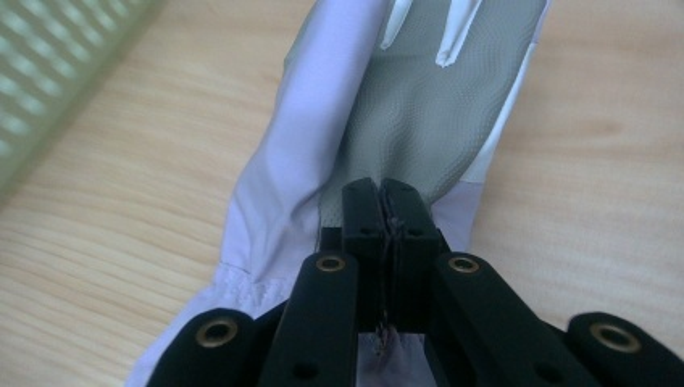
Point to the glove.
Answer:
(420, 105)

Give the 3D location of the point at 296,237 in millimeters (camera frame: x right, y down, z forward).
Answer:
(-15, 15, 117)

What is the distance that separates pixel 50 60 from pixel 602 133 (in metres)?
0.30

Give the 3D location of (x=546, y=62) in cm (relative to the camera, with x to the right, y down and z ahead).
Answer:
(11.1, -7.1, 18.9)

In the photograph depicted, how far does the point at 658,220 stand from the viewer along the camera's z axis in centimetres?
14.3

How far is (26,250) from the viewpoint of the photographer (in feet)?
0.60

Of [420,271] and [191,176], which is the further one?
[191,176]

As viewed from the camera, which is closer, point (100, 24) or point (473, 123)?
point (473, 123)

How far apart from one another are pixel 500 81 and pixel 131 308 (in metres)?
0.18

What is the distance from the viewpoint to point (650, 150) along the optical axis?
0.515 feet

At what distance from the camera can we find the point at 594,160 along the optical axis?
159 mm

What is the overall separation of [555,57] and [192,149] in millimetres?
207

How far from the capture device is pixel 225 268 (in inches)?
5.89

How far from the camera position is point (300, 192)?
0.11 meters

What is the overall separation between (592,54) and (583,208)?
0.10 metres

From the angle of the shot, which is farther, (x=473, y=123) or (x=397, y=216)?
(x=473, y=123)

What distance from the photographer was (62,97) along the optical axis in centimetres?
21.8

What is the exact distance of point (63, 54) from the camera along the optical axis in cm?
21.3
